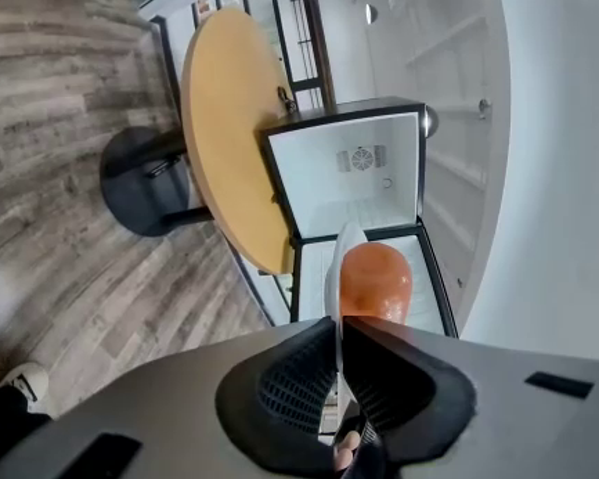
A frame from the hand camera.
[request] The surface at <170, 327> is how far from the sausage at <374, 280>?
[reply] 102.4 centimeters
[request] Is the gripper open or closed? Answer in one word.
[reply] Closed
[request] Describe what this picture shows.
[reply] A black-fingered gripper holds a thin white item next to a shiny orange-red rounded object, in front of an open box with a white interior by a round wooden table, in a room with a wood-look floor.
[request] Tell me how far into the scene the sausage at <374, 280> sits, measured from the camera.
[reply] 11.1 centimeters
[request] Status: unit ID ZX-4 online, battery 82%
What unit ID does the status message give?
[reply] The unit ID is ZX-4.
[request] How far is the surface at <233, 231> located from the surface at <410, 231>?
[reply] 54.9 centimeters
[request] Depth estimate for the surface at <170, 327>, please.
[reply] 84.9 centimeters
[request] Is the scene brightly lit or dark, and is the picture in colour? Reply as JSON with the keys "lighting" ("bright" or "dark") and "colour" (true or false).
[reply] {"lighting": "bright", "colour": true}
